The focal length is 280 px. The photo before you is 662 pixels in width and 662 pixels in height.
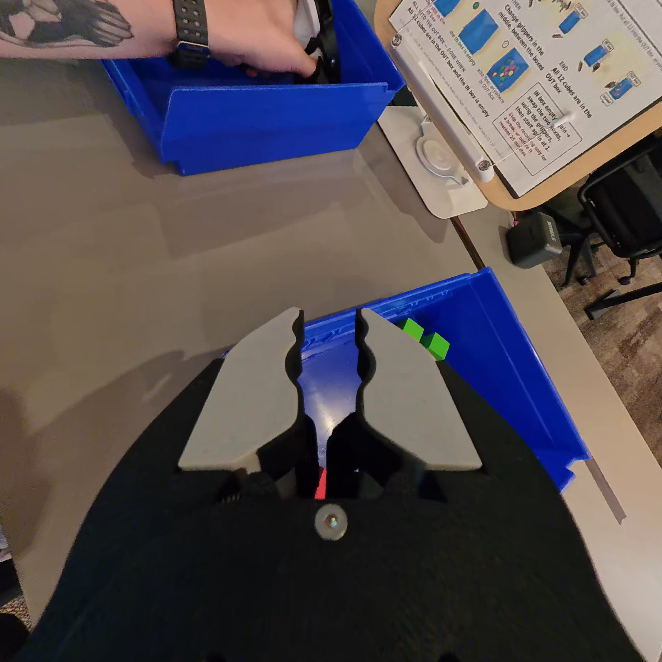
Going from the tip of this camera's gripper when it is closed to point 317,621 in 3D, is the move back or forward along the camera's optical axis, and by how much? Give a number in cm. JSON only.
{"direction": "back", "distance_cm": 10.5}

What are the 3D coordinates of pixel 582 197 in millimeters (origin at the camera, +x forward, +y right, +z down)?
(1583, 1432, -764)

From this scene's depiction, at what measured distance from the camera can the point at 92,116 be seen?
0.940ft

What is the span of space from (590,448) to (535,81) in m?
0.507

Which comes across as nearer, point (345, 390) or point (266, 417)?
point (266, 417)

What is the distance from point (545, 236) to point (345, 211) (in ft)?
1.099

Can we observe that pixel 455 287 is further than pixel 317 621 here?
Yes

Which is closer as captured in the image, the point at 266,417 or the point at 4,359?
the point at 266,417

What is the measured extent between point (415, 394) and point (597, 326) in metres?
2.571

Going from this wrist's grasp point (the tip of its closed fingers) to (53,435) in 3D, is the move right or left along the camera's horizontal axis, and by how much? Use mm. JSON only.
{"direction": "left", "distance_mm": 205}

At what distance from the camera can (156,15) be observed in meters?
0.229

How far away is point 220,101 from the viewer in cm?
24.0

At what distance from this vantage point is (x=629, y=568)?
38.7 centimetres

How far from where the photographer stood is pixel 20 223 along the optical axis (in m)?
0.236

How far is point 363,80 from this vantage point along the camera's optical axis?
0.377m

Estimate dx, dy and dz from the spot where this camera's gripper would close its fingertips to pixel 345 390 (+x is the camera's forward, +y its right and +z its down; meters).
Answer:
(0.158, 0.016, 0.073)

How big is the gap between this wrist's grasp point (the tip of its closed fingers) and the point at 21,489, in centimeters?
24.7

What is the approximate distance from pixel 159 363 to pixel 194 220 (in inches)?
6.13

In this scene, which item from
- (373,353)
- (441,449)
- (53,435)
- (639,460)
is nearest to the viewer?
(441,449)

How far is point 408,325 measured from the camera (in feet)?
1.074

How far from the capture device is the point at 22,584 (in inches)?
7.04

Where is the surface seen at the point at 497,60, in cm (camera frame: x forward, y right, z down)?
(32.2, 19.2, -31.3)

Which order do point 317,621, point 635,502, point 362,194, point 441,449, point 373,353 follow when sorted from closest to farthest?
1. point 317,621
2. point 441,449
3. point 373,353
4. point 362,194
5. point 635,502

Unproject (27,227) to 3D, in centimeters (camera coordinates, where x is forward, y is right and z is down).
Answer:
(23.7, -25.9, -8.8)

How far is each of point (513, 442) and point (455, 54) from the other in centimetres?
46.2

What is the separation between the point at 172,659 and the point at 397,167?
0.533 meters

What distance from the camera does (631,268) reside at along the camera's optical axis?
86.09 inches
